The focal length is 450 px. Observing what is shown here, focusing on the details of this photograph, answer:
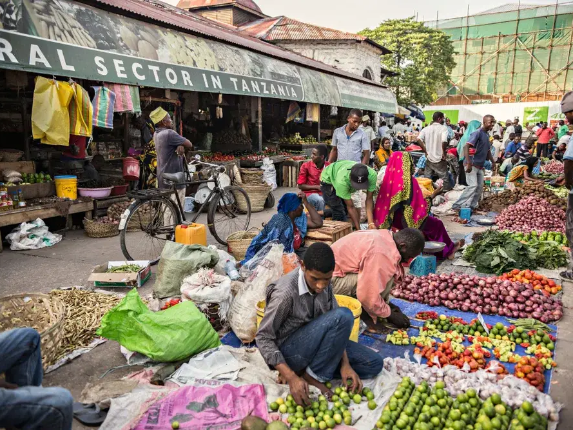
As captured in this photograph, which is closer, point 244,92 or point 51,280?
point 51,280

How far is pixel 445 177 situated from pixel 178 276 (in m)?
6.97

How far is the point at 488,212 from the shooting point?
9590 millimetres

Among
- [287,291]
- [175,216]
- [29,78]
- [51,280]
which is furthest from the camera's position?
[29,78]

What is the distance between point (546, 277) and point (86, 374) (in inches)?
199

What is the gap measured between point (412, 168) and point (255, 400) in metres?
4.35

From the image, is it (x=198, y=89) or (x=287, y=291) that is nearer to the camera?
(x=287, y=291)

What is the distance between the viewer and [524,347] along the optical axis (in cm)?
370

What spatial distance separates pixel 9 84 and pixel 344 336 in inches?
251

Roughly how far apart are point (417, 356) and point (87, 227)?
5516mm

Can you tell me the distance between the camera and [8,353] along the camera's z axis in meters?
2.29

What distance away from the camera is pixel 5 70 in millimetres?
6659

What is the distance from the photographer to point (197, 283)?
399cm

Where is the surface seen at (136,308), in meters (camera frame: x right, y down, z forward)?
(-1.10, 0.68, 3.25)

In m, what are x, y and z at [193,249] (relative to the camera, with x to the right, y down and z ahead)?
(-0.97, 0.36, 4.65)

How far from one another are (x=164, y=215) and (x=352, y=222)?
2.58 m

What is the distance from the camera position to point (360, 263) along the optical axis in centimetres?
369

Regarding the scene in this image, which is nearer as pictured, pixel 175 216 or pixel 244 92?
pixel 175 216

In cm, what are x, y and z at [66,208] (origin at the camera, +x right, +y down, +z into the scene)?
(-343, -10, 693)

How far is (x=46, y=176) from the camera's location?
7151 mm

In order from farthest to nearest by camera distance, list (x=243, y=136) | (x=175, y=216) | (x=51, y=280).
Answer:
(x=243, y=136) > (x=175, y=216) > (x=51, y=280)

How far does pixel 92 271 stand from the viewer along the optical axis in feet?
17.2

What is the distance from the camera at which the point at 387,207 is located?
626cm
